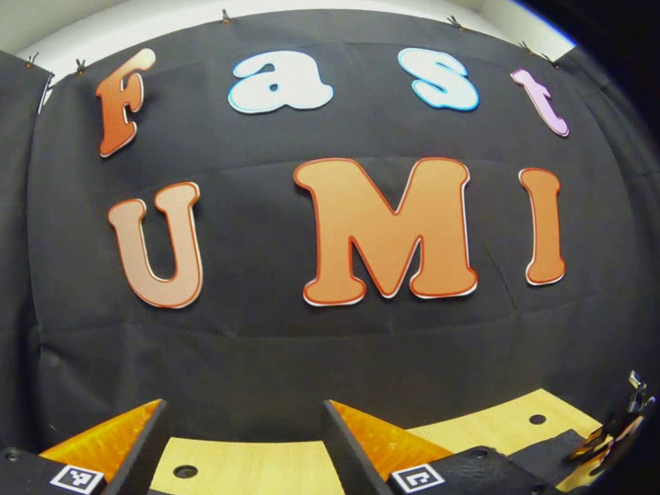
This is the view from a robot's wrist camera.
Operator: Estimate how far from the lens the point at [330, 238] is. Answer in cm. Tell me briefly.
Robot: About 56.7 cm from the camera.
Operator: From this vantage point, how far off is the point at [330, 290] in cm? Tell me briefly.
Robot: 56.5 cm.
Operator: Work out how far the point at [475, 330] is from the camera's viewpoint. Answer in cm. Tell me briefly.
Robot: Somewhere near 55.1 cm.
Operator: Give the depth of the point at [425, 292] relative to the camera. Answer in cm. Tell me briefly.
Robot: About 55.6 cm.
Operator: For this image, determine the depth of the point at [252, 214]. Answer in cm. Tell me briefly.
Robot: The depth is 58.1 cm.
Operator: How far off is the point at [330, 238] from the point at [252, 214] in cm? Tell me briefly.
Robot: Best guess: 16.8 cm.
